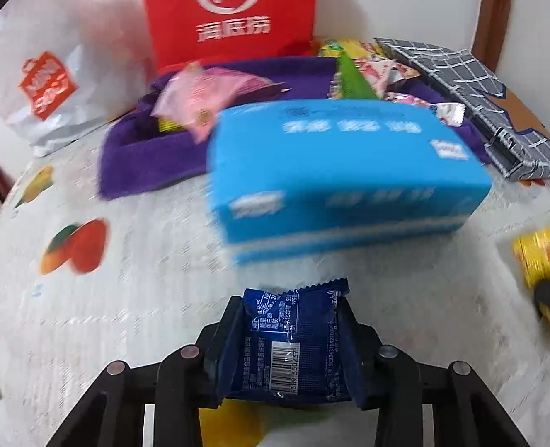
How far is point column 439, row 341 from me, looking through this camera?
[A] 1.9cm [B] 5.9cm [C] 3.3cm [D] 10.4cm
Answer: D
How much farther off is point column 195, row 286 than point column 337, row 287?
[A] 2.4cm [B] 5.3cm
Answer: A
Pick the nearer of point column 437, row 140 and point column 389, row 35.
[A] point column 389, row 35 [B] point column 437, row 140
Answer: B
